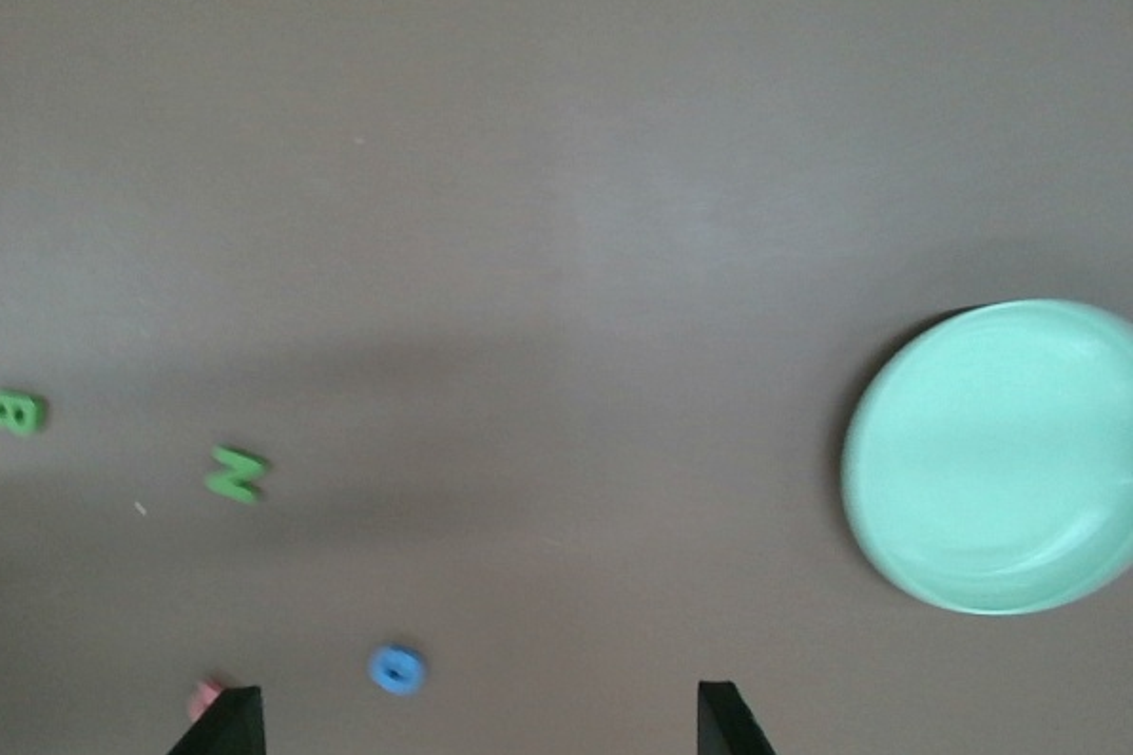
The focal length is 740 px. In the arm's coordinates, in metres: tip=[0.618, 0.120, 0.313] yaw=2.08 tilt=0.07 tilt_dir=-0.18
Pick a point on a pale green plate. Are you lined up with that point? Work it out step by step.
Pale green plate: pixel (987, 463)
Spot straight below the gripper: (528, 439)
Offset right in the image ≈ 0.293 m
Offset up in the image ≈ -0.017 m
Image right, in the arm's axes = (cos(yaw), sin(yaw)) = (cos(2.08), sin(2.08)) = (-0.487, 0.873)
Image up, in the arm's axes = (-sin(yaw), cos(yaw)) = (-0.873, -0.487)
Move = offset right · image right + offset up · image up = 0.293 · (-0.487, 0.873) + (-0.017) · (-0.873, -0.487) = (-0.128, 0.264) m
New position = tip + move = (0.618, 0.120) + (-0.128, 0.264) = (0.490, 0.384) m
Length of the move = √((-0.128)² + 0.264²) = 0.293 m
Lined up (within 0.02 m)? 0.293 ≥ 0.02, so no
